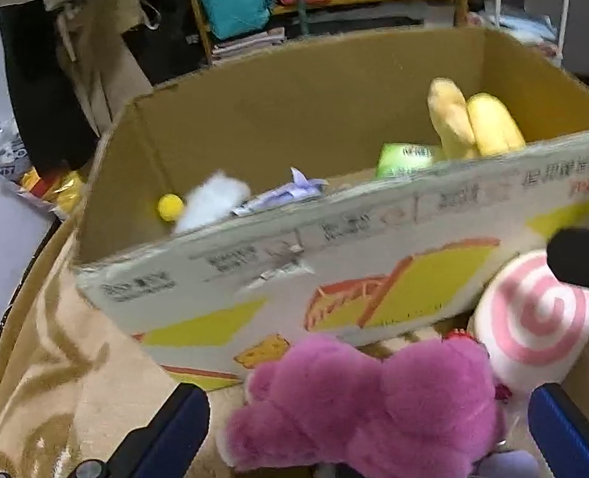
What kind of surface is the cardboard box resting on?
A tan or beige cloth.
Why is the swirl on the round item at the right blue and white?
The swirl is actually pink and white, not blue and white.
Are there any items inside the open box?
Yes, there are several items inside it, including some yellow ones.
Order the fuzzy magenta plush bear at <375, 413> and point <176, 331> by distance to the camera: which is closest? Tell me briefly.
The fuzzy magenta plush bear at <375, 413> is closer.
